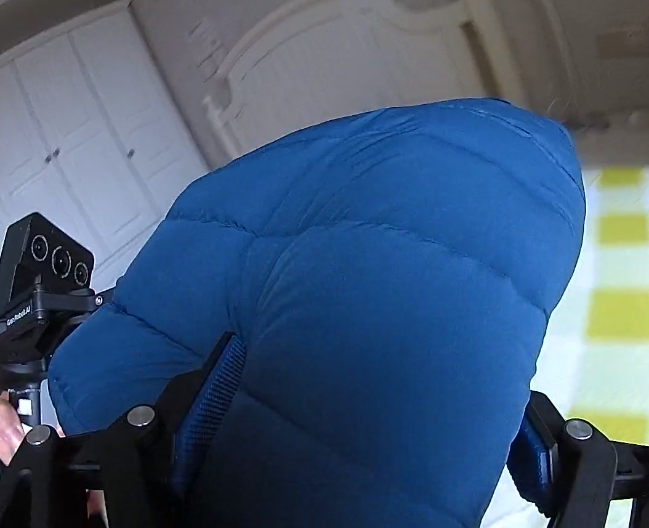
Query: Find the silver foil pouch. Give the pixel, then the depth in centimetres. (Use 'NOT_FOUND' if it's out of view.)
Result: NOT_FOUND
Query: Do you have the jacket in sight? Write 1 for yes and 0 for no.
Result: 1
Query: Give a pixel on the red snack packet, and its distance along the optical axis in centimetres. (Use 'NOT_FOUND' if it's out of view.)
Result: NOT_FOUND
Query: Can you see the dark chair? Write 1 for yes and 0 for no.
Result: 0
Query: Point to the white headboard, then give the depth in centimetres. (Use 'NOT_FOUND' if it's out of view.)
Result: (350, 58), 116.0 cm
